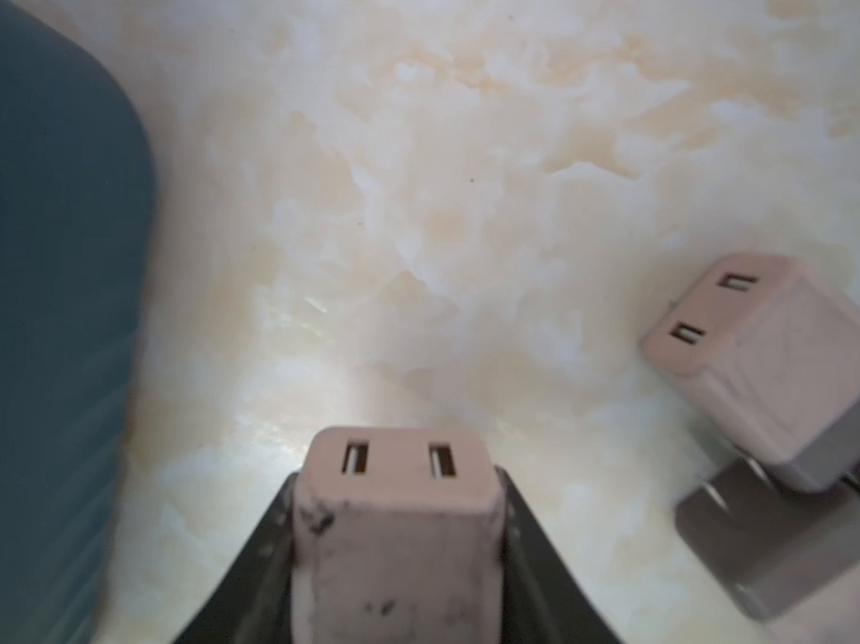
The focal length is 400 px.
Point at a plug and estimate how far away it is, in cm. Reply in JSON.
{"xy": [398, 492], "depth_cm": 6.7}
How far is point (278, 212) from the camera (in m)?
0.123
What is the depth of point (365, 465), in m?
0.075
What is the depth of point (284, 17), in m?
0.117
